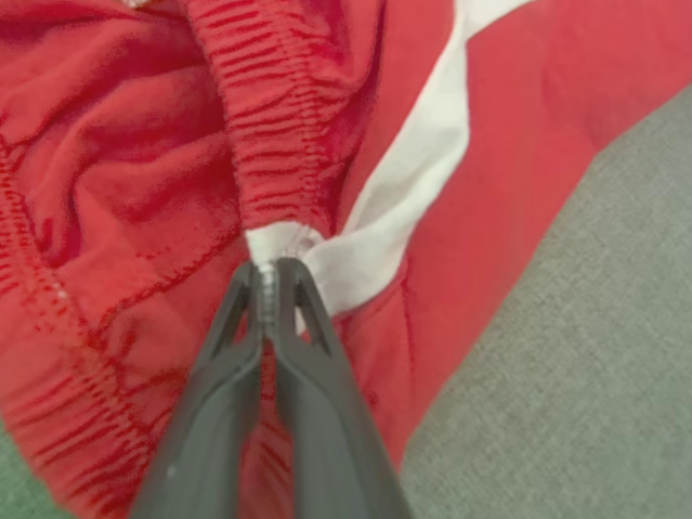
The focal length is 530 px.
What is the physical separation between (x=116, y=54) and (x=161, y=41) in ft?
0.04

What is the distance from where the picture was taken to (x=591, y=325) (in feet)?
0.50

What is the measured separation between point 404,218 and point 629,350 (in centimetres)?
8.5

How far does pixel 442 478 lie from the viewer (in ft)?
0.38

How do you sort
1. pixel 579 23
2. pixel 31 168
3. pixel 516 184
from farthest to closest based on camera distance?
pixel 579 23, pixel 516 184, pixel 31 168

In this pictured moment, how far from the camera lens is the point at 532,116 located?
0.484ft

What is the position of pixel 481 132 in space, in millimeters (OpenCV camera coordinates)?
(33, -31, 135)

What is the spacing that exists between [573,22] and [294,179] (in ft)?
0.35

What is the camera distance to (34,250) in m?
0.09

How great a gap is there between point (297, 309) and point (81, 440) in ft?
0.14

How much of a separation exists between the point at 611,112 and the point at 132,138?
14.2 centimetres

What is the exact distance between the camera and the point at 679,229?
0.18m

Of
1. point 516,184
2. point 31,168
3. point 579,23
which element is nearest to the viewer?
point 31,168

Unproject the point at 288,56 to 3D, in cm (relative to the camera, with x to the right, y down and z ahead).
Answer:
(-1.2, -4.2, 10.7)

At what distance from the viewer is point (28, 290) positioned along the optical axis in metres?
0.09

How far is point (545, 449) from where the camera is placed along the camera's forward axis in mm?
131

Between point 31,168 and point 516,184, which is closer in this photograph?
point 31,168

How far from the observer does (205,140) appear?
0.366ft

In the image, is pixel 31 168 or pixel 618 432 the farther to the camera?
pixel 618 432

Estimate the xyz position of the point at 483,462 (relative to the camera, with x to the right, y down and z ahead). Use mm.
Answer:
(30, 45, 122)

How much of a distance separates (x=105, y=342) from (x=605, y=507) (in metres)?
0.12

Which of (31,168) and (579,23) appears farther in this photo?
(579,23)

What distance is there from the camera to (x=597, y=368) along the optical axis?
14.7 centimetres
